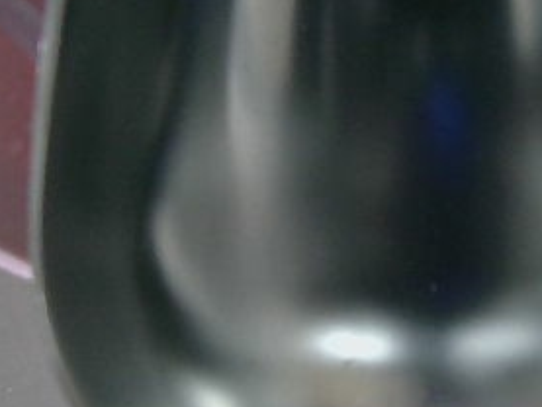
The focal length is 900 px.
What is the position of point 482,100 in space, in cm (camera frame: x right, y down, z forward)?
(2.2, -1.1, 9.5)

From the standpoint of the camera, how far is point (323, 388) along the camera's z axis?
9.6cm

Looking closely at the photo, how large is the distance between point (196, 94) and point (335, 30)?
1.7 cm

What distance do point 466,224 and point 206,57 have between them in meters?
0.034

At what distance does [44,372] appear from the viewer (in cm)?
28.9

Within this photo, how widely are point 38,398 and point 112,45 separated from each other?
8.37 inches

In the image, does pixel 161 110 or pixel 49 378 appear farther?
pixel 49 378

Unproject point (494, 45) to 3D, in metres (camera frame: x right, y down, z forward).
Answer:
(0.024, -0.017, 0.096)

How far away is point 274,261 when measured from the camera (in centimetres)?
9.7

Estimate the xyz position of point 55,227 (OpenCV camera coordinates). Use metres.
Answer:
(-0.025, 0.003, 0.109)

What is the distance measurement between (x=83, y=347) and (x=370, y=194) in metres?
0.040

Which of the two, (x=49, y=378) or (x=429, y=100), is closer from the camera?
(x=429, y=100)

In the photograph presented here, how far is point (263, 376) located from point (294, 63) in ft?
0.112

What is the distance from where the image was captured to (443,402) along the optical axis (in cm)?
9.4

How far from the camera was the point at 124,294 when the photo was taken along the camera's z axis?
0.106 meters

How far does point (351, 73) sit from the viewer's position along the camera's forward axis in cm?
9.5

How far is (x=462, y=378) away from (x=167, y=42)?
1.94 inches

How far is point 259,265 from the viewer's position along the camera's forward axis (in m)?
0.097

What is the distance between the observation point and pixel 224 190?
99mm

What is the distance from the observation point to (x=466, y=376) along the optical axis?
0.094 m
